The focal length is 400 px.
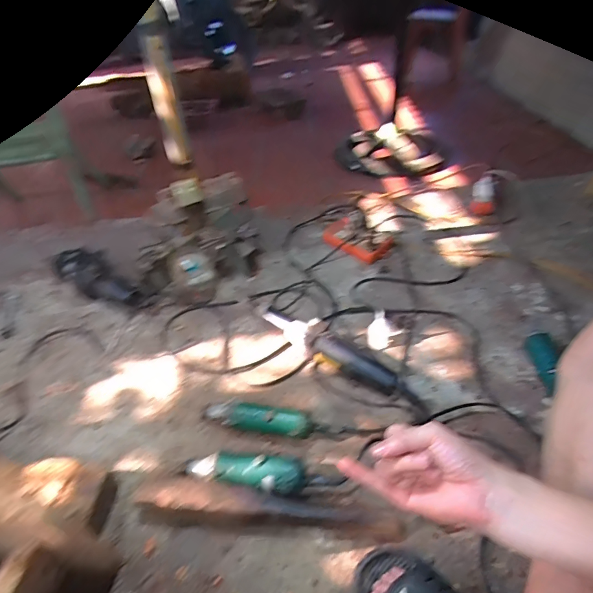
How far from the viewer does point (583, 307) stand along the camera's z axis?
93.2 centimetres

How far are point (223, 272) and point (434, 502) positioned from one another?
77.2 cm

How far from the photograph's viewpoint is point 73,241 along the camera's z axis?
1101mm

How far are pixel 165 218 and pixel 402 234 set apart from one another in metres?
0.656

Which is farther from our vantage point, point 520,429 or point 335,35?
point 335,35

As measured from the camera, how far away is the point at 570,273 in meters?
1.023

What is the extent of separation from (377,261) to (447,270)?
178 mm

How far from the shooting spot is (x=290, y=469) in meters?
0.622

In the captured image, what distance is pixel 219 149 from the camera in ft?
6.297

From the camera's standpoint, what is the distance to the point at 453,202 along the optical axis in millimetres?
1212

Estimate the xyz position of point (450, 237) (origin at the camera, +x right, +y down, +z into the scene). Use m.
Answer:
(0.426, -0.164, 1.101)

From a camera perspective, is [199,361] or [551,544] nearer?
[551,544]

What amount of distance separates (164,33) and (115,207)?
1.502m

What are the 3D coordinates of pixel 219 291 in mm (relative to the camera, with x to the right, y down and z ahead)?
(-193, -12, 993)

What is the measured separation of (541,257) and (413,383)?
1.860 feet

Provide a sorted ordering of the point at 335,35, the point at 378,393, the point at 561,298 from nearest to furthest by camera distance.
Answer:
the point at 378,393, the point at 561,298, the point at 335,35

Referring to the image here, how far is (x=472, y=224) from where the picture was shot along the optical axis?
1.181m

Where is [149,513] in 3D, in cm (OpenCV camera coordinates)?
(-23.0, 33.9, 62.2)

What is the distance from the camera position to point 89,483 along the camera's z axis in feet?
1.962

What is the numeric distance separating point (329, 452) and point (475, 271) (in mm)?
624

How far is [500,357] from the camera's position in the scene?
820mm

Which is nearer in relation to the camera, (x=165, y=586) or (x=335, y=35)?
(x=165, y=586)

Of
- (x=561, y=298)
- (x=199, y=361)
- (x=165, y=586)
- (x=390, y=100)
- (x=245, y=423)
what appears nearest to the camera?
(x=165, y=586)
